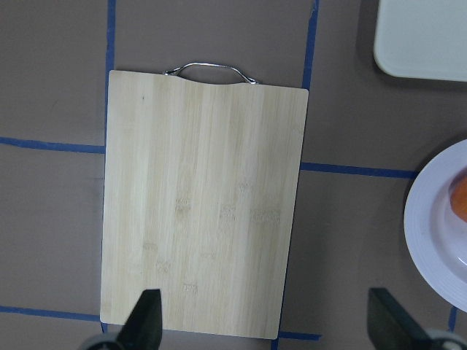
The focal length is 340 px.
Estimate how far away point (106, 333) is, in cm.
47.8
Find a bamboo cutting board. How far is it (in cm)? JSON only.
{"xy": [203, 156], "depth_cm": 42.6}
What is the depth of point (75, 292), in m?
0.47
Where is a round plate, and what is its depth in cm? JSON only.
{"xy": [435, 231], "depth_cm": 42.5}
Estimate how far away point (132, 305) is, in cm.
45.8
